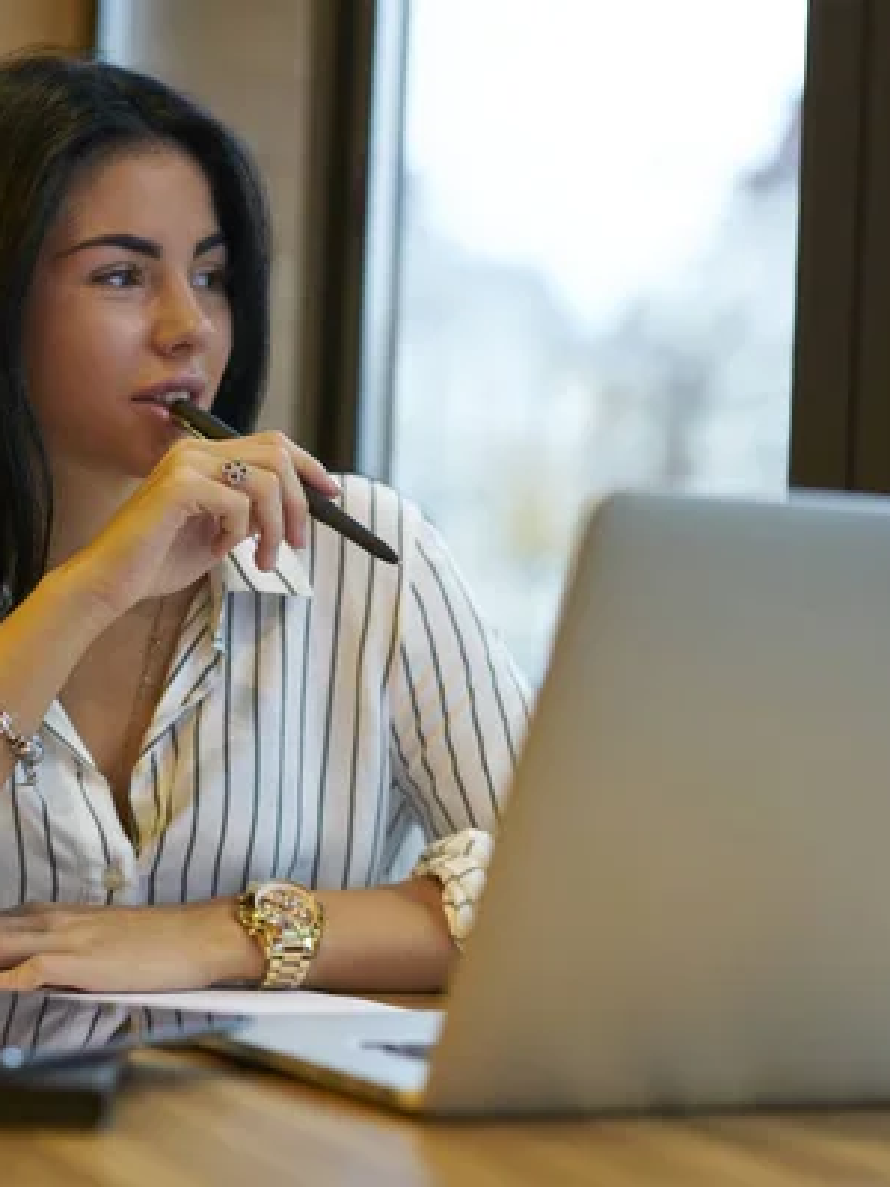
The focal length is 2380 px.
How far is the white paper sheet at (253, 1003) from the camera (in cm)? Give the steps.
Endpoints: (55, 995), (409, 1009)
True size ≈ 17.5 cm
Apparent size = √((409 − 55)² + (1009 − 995)²) = 354 px
Distance = focal length × true size ÷ apparent size = 2380 × 17.5 ÷ 354 = 117.7 cm
